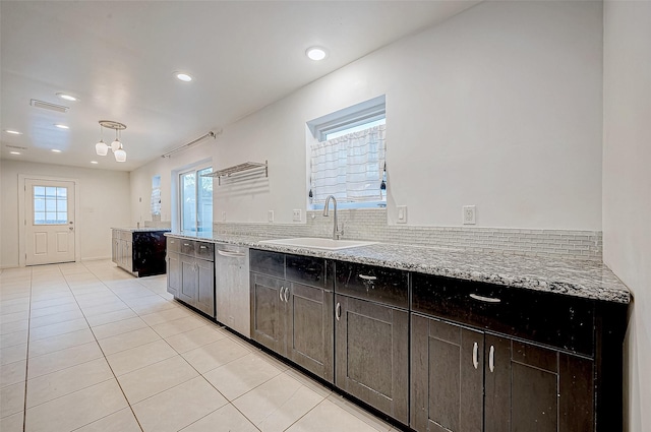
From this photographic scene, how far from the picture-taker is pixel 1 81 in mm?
2586

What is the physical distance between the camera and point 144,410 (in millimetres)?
1524

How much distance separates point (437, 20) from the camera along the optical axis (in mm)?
1843

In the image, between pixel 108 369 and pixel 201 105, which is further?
pixel 201 105

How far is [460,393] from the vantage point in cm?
112

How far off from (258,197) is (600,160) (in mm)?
2927

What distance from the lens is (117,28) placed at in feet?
6.27

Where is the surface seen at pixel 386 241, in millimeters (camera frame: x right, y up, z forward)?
(467, -196, 2121)

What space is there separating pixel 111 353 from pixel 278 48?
8.98 ft

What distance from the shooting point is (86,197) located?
704cm

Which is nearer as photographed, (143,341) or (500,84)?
(500,84)

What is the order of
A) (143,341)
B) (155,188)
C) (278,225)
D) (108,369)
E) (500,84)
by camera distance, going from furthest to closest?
(155,188) > (278,225) > (143,341) > (108,369) > (500,84)

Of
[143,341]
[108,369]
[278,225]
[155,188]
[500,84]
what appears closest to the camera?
[500,84]

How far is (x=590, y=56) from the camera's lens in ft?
4.41

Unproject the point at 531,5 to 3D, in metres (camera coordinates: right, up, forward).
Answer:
(1.12, 1.15, 1.50)

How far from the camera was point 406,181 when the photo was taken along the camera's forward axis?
2.01 metres

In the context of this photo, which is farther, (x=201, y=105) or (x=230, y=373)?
(x=201, y=105)

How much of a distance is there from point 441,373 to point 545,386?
355 millimetres

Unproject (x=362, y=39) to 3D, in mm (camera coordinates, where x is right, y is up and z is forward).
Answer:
(277, 1318, 2049)

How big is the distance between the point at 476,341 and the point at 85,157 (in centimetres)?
759

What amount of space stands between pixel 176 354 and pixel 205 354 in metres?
0.23

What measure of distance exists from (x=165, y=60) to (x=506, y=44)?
2.51 meters

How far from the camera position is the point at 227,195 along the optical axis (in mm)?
3902
